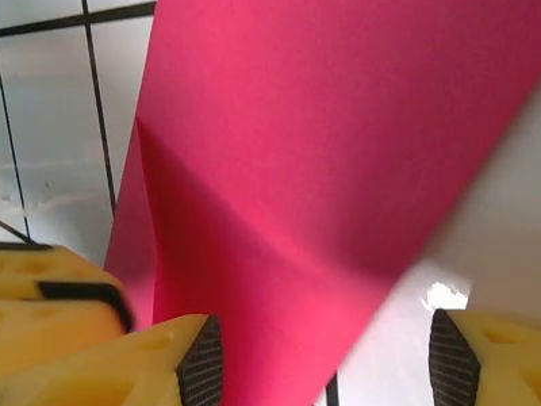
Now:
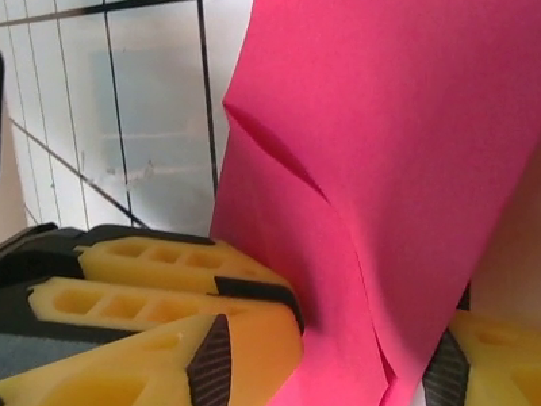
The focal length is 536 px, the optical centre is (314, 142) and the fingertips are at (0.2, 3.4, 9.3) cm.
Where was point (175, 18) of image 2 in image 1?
[68, 44]
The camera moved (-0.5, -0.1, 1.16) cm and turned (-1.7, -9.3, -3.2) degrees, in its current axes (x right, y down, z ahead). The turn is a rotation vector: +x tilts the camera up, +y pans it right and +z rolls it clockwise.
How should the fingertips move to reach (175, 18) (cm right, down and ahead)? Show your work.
Match in image 1: (68, 44)
Lens distortion: small
Corrected for the turn = (68, 44) rotated by (1.7, 9.3, 3.2) degrees = (172, 23)
Parallax in y = 23 - 18 = 5 px, too small to triangulate
Depth ≈ 18.0 cm
Right of the camera = (x - centre x) × depth / focal length = (175 - 314) × 18.0 / 536 = -4.7 cm
Down from the camera = (y - centre y) × depth / focal length = (18 - 142) × 18.0 / 536 = -4.2 cm
Offset = (right, down, depth) - fingertips = (-4.7, -4.2, 18.0) - (0.2, 3.4, 9.3) = (-4.9, -7.6, 8.7) cm
Between the fingers? no
